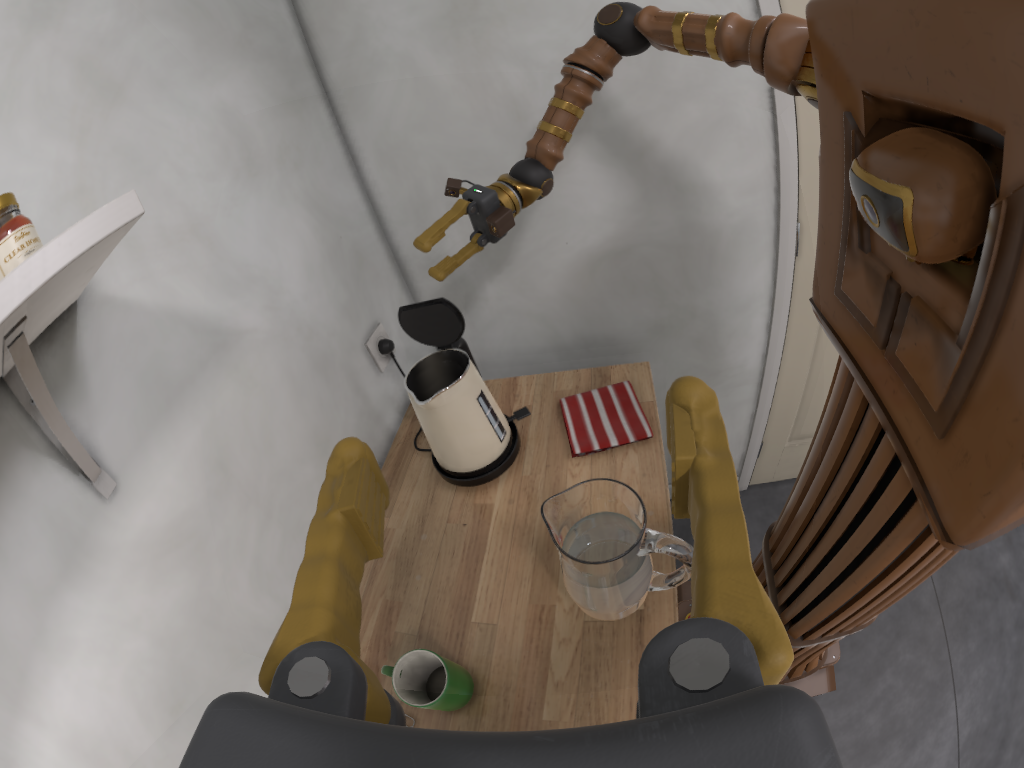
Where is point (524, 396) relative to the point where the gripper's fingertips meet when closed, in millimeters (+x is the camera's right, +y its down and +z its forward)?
(26, 7, 737)

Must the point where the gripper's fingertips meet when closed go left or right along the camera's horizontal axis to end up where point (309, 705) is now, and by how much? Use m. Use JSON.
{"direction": "left", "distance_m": 0.036}

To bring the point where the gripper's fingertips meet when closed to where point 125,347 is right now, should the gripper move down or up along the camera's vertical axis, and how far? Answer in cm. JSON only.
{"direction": "up", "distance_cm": 6.4}

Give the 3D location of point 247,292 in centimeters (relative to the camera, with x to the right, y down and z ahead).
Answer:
(-41.5, -14.3, 51.6)

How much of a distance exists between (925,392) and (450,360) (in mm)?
681

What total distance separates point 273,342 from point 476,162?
55.8 cm

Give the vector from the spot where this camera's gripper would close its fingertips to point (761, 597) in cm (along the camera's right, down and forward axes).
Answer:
(4.0, 1.5, -8.4)

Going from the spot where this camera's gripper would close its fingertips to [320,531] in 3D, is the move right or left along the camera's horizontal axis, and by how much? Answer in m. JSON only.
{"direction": "left", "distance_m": 0.054}

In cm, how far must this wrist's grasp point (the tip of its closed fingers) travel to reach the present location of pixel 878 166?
28.1

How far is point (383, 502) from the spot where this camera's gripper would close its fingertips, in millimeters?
52

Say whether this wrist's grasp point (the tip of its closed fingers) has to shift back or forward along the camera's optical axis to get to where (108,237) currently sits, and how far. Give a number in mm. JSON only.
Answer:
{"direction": "forward", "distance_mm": 19}

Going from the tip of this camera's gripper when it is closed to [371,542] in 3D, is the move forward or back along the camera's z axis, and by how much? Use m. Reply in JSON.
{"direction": "back", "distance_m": 0.028}

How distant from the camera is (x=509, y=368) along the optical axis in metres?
1.158

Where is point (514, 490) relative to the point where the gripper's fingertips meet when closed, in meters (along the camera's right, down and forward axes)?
(0.003, 0.169, 0.555)

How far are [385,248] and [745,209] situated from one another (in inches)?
34.16

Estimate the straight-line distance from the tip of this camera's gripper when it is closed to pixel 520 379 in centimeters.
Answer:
78.5

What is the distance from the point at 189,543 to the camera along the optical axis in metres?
0.367

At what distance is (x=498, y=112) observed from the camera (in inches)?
27.14

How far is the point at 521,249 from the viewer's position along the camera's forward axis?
0.903 m

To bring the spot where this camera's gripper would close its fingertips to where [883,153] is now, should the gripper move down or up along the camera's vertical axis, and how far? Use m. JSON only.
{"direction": "up", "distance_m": 0.170}
